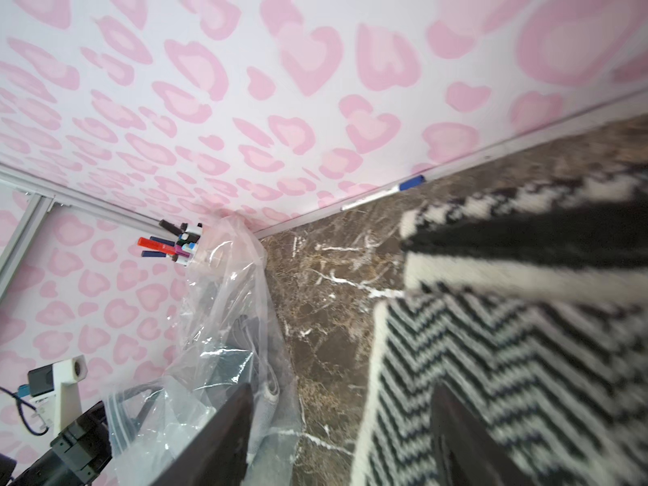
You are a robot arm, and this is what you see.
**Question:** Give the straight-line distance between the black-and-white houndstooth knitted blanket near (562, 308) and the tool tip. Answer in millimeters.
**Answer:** About 92 millimetres from the black-and-white houndstooth knitted blanket.

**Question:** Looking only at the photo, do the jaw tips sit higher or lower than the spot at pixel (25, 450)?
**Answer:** The jaw tips are higher in the photo.

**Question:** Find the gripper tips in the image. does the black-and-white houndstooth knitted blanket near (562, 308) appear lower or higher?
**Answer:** In the image, the black-and-white houndstooth knitted blanket near (562, 308) appears higher than the gripper tips.

